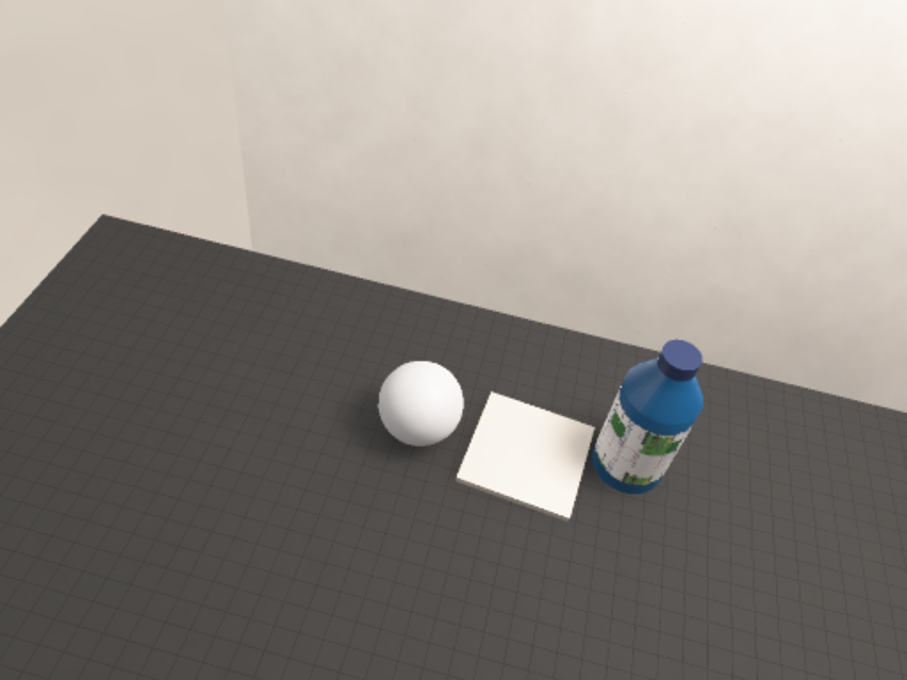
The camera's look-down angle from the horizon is 48°.
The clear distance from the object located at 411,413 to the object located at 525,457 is 0.8 inches.
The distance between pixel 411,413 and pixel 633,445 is 7.0 inches.
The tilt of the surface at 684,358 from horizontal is 1°.
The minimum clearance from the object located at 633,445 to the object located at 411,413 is 4.7 inches.
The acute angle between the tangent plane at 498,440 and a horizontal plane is 0°.
